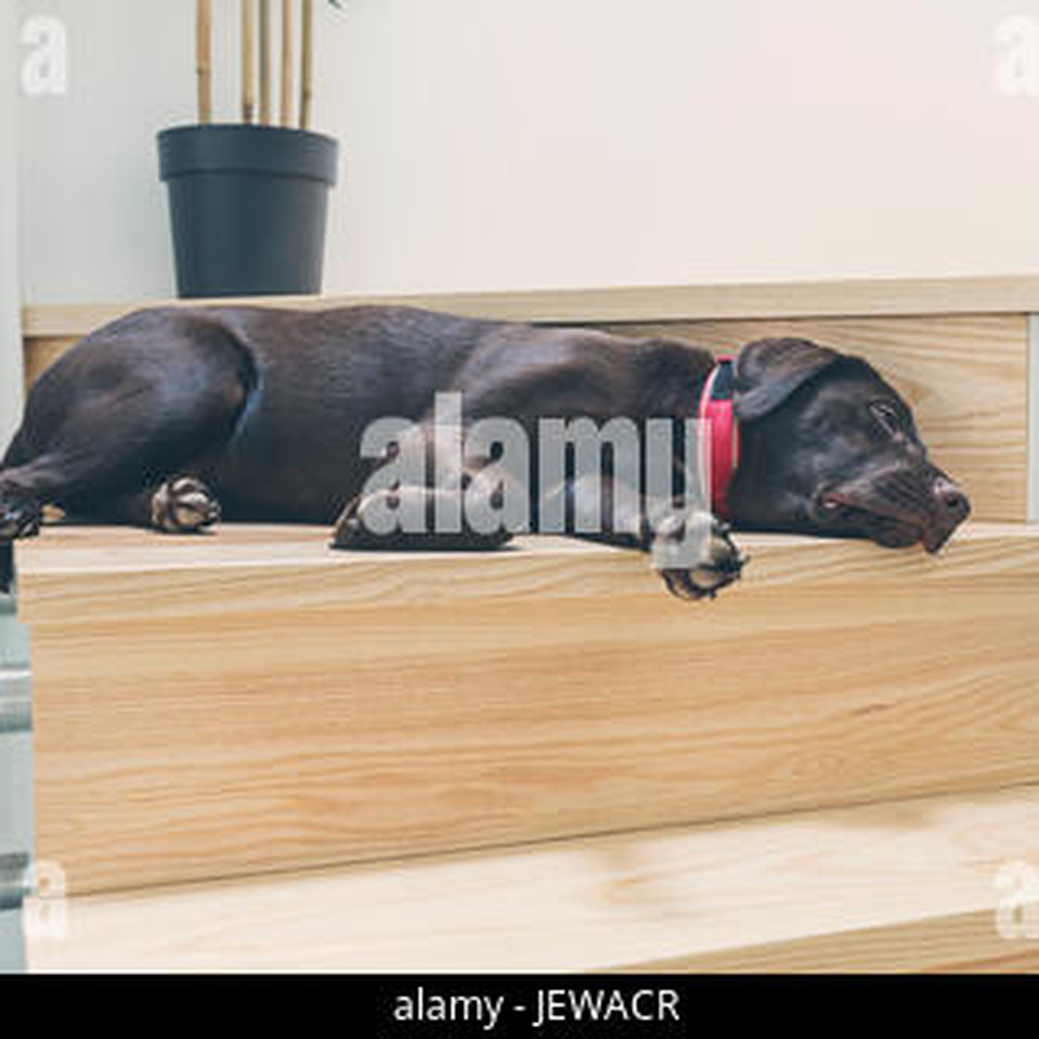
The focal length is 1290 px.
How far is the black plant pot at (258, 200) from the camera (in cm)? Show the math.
Endpoints: (157, 165), (338, 165)
Real size ≈ 25.8 cm
Size in pixels = 338 - 157 = 181 px
Distance from the camera = focal length * real size / size in pixels = 1290 * 25.8 / 181 = 183.9 cm
